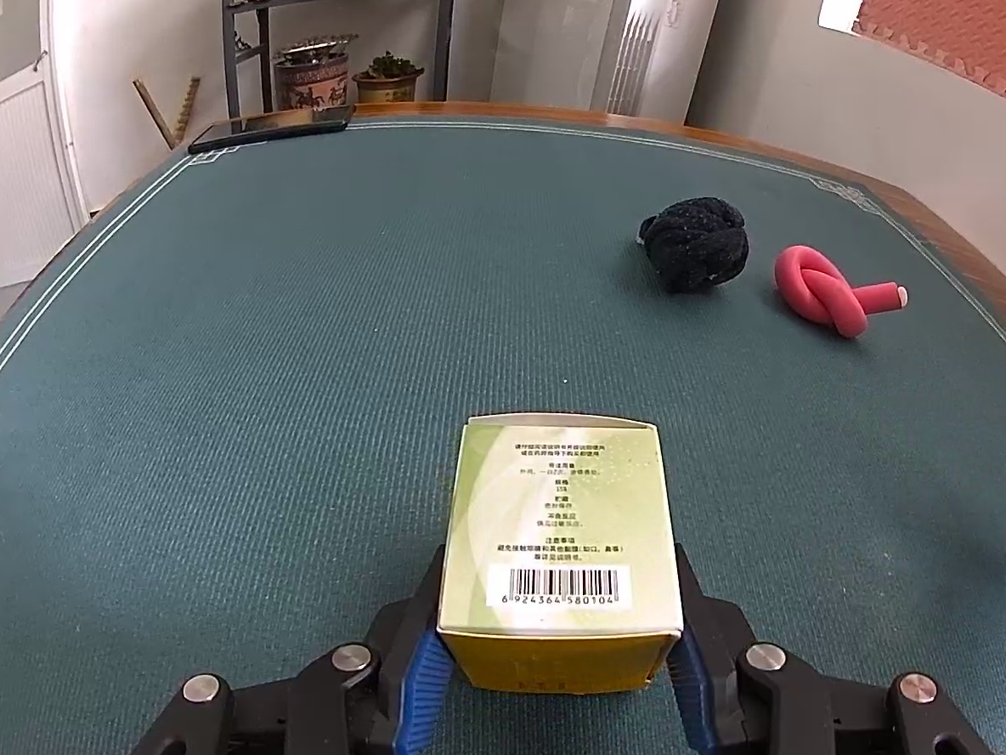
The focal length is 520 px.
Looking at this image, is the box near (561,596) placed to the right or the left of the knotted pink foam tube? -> Left
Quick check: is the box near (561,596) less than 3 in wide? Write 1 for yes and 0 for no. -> 1
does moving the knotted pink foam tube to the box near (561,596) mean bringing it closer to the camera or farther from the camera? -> Closer
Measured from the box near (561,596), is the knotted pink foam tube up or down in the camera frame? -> Up
